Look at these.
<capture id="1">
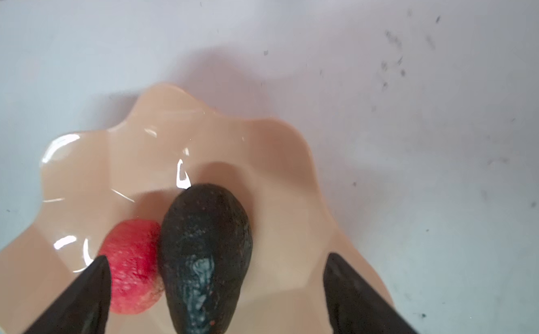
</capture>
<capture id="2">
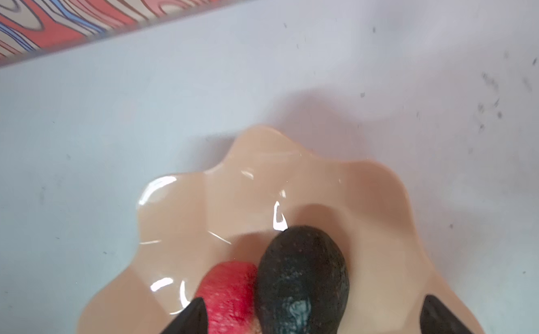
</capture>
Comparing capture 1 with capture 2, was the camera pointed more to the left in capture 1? no
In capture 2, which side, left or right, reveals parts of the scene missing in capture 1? left
